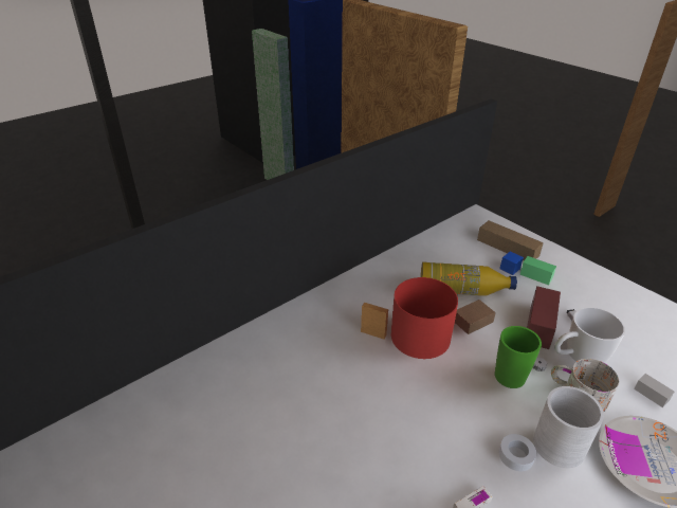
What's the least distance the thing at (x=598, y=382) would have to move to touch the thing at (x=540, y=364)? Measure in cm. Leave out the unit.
3.0

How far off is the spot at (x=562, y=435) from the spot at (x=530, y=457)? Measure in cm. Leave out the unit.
6.7

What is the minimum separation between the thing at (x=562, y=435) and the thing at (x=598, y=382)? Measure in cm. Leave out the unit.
4.9

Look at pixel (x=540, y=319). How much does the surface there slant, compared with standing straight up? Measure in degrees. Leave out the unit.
89

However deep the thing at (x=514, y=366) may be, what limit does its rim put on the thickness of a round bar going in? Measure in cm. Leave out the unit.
6.3

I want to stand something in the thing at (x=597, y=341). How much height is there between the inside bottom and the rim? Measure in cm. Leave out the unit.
7.6

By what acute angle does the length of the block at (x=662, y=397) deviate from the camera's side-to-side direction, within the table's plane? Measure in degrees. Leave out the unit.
52

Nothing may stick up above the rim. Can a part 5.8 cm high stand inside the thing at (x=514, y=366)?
Yes

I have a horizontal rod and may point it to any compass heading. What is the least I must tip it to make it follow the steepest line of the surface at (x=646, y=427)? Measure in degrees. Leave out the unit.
28

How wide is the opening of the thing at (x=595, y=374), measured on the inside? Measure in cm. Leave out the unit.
7.3

